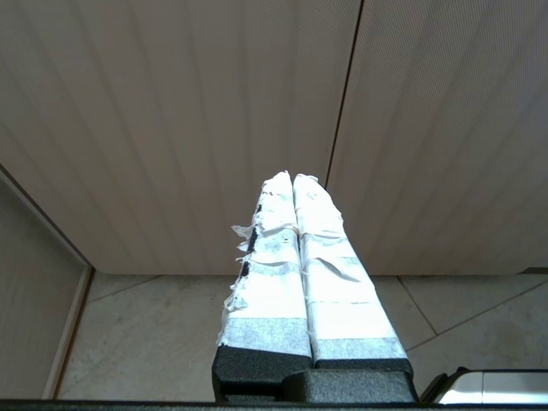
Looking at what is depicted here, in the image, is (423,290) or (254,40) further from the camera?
(423,290)

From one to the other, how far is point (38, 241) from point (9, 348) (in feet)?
0.561

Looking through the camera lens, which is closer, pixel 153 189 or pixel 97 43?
pixel 97 43

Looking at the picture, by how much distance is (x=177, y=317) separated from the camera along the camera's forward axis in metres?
0.738

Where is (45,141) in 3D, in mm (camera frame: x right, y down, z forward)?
(-266, -75, 422)

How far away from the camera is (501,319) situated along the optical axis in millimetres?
747

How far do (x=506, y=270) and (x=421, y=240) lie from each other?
0.785ft

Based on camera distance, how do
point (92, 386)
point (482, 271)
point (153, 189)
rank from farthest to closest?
point (482, 271) → point (92, 386) → point (153, 189)

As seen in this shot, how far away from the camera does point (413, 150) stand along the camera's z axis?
0.442 m

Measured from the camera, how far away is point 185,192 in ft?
1.663

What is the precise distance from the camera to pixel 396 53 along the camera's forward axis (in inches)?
13.22

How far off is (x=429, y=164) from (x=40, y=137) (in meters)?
0.462

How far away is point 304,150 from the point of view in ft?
1.444

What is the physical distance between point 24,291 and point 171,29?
49.8cm

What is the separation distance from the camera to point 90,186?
49.2 centimetres

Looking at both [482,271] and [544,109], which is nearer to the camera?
[544,109]

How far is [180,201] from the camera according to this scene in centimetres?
52.5

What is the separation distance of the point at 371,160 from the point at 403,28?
0.550 feet

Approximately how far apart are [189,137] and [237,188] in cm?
10.8

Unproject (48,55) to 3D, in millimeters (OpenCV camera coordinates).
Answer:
(-205, -137, 331)

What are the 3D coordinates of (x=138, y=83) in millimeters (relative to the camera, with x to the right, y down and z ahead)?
(-132, -119, 357)

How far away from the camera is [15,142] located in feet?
1.392

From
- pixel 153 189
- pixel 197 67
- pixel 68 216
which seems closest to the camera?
pixel 197 67
